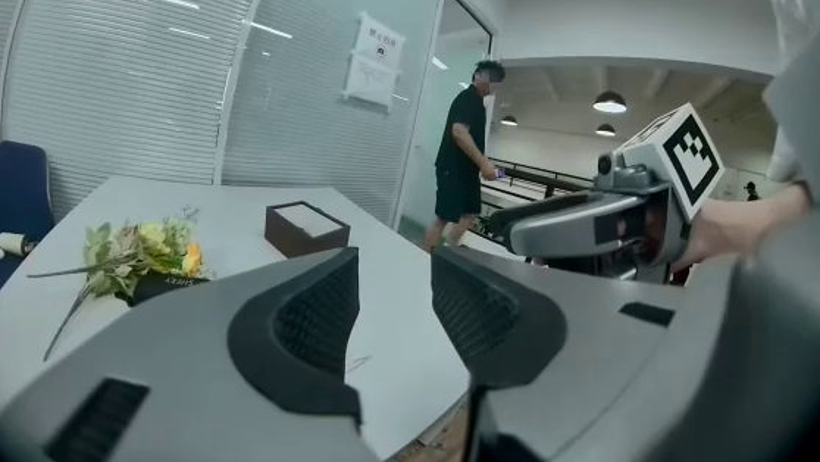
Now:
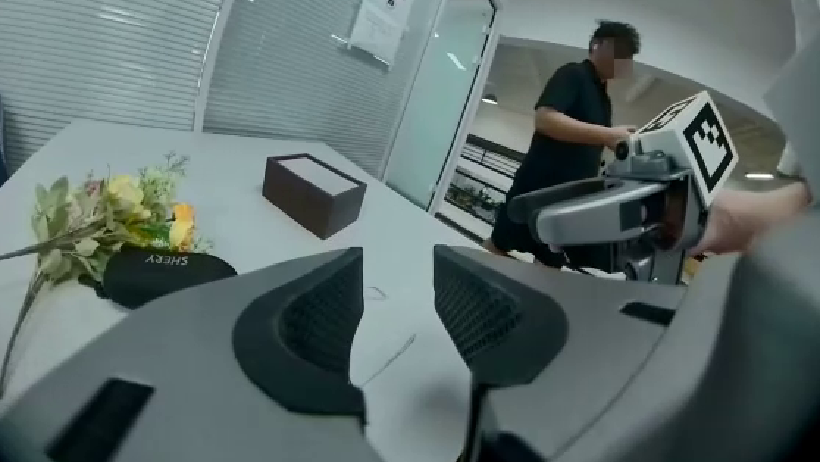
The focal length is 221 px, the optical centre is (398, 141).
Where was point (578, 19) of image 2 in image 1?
[572, 29]
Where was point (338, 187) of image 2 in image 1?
[323, 230]
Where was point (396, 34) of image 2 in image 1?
[390, 79]
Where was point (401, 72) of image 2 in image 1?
[401, 113]
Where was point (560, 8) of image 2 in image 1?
[555, 20]
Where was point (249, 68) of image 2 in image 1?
[257, 127]
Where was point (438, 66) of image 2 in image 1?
[440, 100]
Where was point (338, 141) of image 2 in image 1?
[347, 184]
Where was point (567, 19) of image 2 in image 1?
[562, 31]
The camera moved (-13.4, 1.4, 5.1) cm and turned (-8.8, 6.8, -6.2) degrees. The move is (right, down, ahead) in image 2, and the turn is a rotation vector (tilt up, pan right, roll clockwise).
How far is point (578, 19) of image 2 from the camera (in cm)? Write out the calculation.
Match in image 1: (572, 29)
Lens distortion: too large to triangulate
Depth by eye ≈ 176.3 cm
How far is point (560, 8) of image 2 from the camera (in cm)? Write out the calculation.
Match in image 1: (555, 20)
Lens distortion: too large to triangulate
Depth by eye ≈ 187.2 cm
